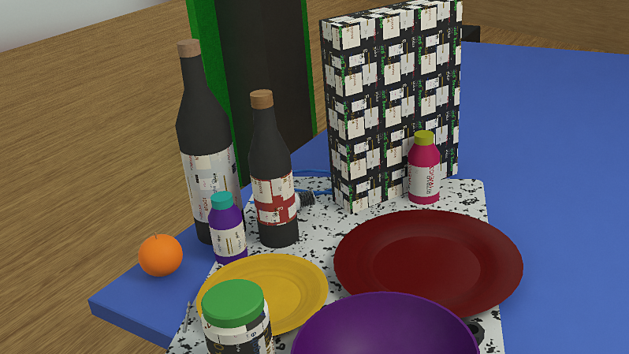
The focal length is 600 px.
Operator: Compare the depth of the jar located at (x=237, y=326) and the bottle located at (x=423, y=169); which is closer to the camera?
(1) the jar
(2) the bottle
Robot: (1) the jar
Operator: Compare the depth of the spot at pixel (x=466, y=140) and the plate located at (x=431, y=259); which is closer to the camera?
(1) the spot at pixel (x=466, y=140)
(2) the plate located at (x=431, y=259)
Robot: (2) the plate located at (x=431, y=259)
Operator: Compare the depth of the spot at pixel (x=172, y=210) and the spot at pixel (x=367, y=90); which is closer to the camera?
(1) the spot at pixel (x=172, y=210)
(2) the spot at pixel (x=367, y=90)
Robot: (2) the spot at pixel (x=367, y=90)
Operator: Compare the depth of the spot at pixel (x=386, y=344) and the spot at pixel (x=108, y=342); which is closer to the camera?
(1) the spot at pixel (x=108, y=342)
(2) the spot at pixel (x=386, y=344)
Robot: (2) the spot at pixel (x=386, y=344)
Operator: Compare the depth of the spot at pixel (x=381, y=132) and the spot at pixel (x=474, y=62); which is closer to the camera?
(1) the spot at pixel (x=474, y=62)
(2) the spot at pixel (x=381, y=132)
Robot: (2) the spot at pixel (x=381, y=132)
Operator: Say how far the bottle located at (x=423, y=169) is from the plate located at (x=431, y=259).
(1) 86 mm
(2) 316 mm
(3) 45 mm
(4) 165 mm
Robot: (4) 165 mm
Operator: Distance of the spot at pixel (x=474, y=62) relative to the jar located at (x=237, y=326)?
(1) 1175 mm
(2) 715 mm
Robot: (1) 1175 mm
